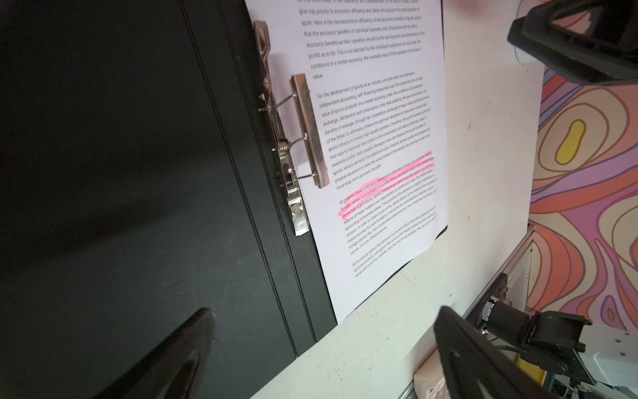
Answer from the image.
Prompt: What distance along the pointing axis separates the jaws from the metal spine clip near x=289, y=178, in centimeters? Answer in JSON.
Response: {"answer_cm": 9.3}

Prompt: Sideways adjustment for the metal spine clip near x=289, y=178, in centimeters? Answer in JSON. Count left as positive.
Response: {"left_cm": 2.1}

